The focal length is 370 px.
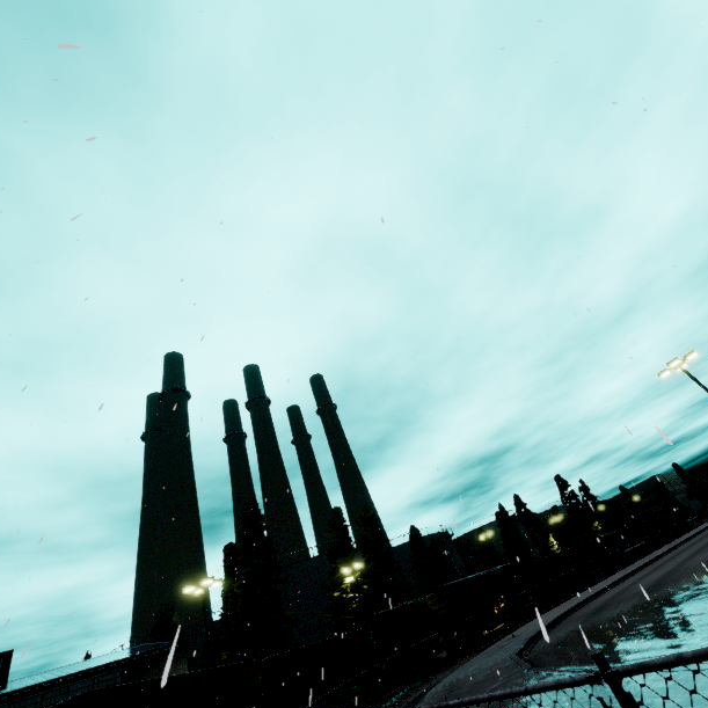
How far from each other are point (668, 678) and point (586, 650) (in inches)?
759

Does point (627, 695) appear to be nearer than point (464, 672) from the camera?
Yes

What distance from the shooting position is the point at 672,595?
62.1 ft

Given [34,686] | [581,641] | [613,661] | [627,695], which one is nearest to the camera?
[627,695]

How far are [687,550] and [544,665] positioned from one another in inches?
1357

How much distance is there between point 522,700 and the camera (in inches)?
439

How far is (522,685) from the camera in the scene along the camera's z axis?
12948 mm

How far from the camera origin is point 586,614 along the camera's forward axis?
25372mm

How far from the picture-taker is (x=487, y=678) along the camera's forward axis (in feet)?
55.9

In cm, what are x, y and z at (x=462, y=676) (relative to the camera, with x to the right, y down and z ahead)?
(612, 1813, 2090)

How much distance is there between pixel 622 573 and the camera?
42.8 metres

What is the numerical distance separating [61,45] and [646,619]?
954 inches

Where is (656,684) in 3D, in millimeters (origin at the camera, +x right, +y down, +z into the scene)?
(6459, 7064, 7939)

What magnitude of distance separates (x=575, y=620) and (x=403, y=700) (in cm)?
1267

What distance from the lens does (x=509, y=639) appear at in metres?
28.4

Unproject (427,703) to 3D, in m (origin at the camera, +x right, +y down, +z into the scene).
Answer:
(3.42, 16.42, 17.43)

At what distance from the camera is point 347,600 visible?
122 feet

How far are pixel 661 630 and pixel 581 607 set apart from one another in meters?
21.0

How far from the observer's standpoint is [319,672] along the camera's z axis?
23545mm

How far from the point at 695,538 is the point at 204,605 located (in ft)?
211

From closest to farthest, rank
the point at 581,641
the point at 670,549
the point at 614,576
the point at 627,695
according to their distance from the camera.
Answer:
the point at 627,695, the point at 581,641, the point at 614,576, the point at 670,549

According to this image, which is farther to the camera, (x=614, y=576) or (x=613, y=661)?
(x=614, y=576)

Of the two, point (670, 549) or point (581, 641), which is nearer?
point (581, 641)
